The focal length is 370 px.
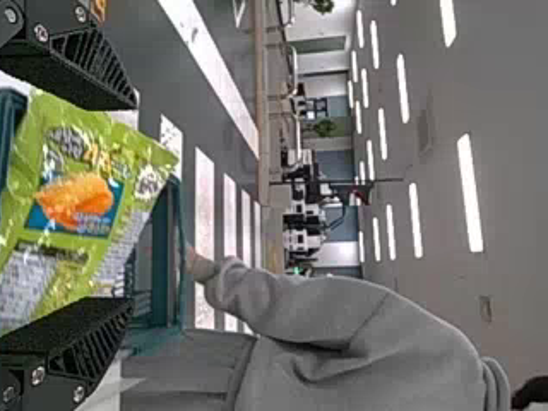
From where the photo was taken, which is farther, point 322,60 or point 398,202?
point 322,60

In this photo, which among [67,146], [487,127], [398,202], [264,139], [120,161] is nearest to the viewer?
[67,146]

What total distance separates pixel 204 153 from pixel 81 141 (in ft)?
11.093

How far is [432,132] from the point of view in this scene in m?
5.329

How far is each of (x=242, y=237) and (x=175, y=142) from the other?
7.844 feet

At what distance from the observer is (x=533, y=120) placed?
9.324ft

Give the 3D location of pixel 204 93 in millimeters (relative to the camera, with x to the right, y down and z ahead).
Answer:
(-689, -1117, 3677)

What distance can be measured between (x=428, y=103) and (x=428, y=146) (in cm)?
62.1

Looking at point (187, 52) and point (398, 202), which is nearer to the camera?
point (187, 52)

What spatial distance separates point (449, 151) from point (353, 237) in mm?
8924

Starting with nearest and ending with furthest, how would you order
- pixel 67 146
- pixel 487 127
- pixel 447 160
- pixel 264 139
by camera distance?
pixel 67 146 < pixel 487 127 < pixel 447 160 < pixel 264 139

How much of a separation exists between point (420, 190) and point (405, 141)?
130.3 cm

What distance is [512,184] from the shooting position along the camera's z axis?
3167 mm

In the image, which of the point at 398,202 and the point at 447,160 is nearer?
the point at 447,160

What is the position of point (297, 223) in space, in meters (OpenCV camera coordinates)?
(0.594, 0.462, 9.576)

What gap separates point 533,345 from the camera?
9.678 ft

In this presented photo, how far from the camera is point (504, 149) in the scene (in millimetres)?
3301

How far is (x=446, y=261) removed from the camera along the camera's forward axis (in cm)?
495.5

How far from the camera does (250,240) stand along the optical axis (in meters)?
5.679

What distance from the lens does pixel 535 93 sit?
9.185 feet

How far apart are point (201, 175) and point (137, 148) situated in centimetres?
319.4

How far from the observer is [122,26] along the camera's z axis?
213.9 cm

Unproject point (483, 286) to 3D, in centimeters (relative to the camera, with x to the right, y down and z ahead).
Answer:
(215.8, 83.8, 382.7)
